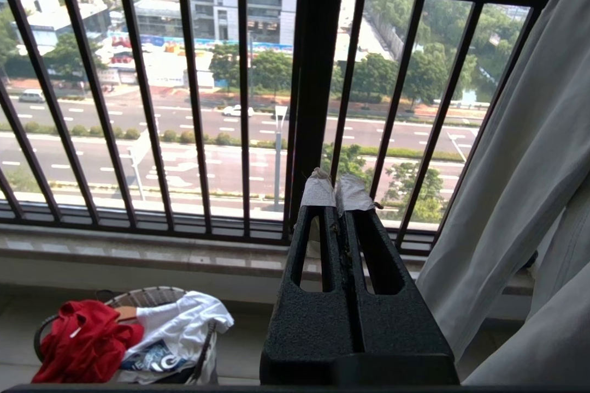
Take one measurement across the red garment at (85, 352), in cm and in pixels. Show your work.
True span ≈ 17.4 cm
Edge pixels: (49, 331), (116, 371)
Span in pixels = √((116 - 49)² + (371 - 331)²) = 78 px
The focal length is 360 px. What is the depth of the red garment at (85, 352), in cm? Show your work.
Depth = focal length × true span / span in pixels = 360 × 17.4 / 78 = 80.3 cm
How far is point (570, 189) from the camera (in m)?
0.415
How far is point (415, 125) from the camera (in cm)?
95.8
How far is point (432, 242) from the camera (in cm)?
121.0
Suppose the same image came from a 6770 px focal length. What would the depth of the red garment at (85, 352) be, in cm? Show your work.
Depth = focal length × true span / span in pixels = 6770 × 17.4 / 78 = 1510.2 cm
